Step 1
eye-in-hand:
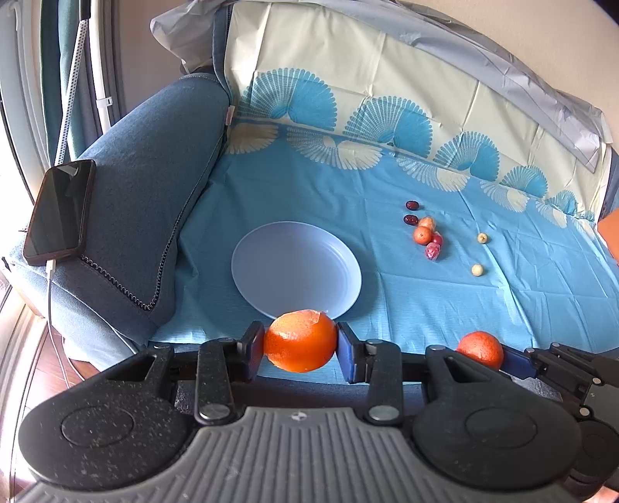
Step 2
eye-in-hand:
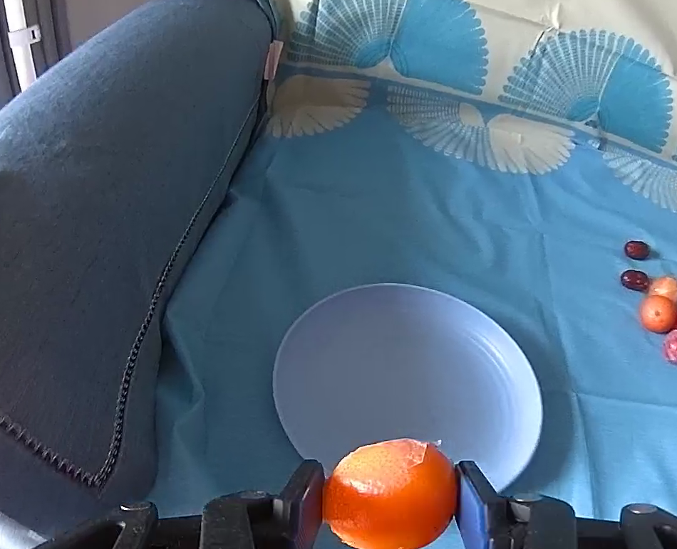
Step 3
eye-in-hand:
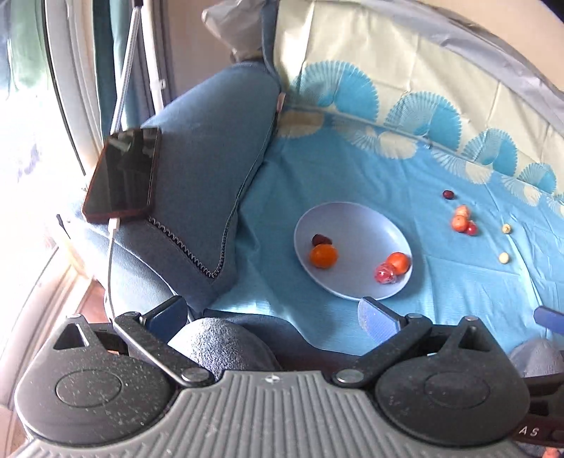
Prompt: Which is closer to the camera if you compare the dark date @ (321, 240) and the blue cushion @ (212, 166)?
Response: The blue cushion

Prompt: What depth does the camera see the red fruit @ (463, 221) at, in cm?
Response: 44.9 centimetres

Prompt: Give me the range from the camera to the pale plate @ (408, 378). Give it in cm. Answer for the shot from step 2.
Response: 39.0 centimetres

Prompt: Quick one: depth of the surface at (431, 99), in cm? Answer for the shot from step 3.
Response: 59.5 centimetres

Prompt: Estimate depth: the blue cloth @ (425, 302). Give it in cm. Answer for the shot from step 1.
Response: 45.3 centimetres

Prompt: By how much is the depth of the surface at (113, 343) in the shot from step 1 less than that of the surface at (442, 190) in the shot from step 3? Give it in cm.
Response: 26.8 centimetres

